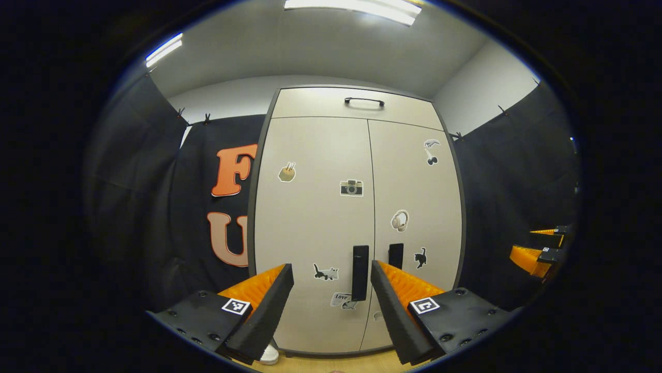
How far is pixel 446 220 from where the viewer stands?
335mm

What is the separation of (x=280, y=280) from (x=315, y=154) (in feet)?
1.04

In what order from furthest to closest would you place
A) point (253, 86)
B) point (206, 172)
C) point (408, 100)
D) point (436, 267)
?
point (253, 86)
point (206, 172)
point (408, 100)
point (436, 267)

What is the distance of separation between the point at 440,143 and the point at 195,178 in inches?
45.96

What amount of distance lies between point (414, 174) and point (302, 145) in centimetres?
28.4

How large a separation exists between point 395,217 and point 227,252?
81.9 centimetres

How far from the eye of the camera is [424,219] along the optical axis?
0.34 meters

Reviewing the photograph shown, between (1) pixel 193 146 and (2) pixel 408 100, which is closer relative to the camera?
(2) pixel 408 100

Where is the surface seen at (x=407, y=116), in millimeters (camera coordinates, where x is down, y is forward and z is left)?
(-248, 423, -234)

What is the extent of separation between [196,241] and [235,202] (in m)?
0.37

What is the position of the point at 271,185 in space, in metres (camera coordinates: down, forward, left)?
(-0.008, 0.352, 0.132)

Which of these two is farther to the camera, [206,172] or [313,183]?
[206,172]

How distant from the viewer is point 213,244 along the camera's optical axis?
2.214ft

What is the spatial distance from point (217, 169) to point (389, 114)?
2.996ft

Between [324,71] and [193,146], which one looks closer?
[193,146]

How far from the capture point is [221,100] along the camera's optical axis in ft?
4.56

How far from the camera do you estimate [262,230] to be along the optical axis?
0.32 meters

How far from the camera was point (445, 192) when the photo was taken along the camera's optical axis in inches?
13.96

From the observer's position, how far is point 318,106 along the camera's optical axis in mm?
424

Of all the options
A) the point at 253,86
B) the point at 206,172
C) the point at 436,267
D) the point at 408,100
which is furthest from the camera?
the point at 253,86

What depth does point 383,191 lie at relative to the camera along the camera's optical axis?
14.05 inches

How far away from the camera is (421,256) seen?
0.32 m

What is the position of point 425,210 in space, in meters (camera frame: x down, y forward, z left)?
(0.058, 0.344, -0.224)
